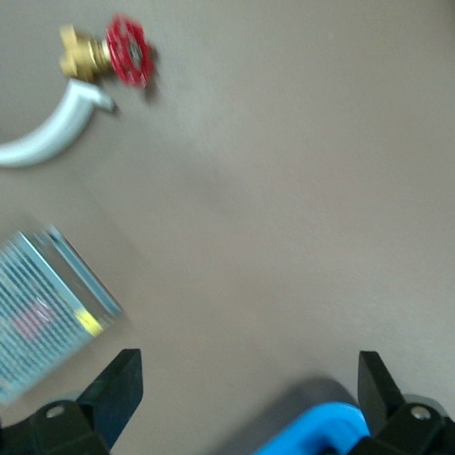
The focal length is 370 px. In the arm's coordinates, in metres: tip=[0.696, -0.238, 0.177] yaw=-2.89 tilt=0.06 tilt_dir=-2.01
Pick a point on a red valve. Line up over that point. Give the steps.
Red valve: pixel (126, 49)
Going straight down, the gripper lands at: (255, 290)
Gap right in the image ≈ -0.098 m
Gap up in the image ≈ 0.202 m
Image right, in the arm's axes = (cos(yaw), sin(yaw)) = (cos(-2.89), sin(-2.89)) = (-0.969, -0.249)
Image up, in the arm's axes = (-sin(yaw), cos(yaw)) = (0.249, -0.969)
Move = gap right * image right + gap up * image up = -0.098 * (-0.969, -0.249) + 0.202 * (0.249, -0.969) = (0.145, -0.171) m
Goal = tip + move = (0.696, -0.238) + (0.145, -0.171) = (0.841, -0.409) m
Distance to move = sqrt(0.145^2 + (-0.171)^2) = 0.224 m
Lined up before moving (within 0.02 m)? 0.224 >= 0.02, so no
